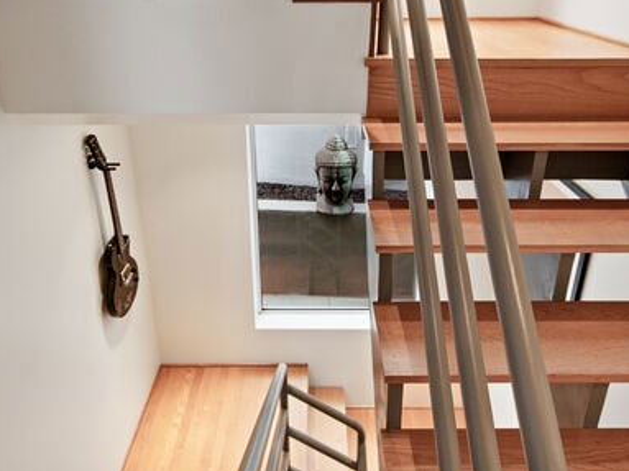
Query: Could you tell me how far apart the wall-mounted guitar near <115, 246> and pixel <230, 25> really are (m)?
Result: 1.49 m
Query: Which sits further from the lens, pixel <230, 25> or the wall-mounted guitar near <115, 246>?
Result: the wall-mounted guitar near <115, 246>
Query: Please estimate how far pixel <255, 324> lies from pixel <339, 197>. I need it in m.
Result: 0.94 m
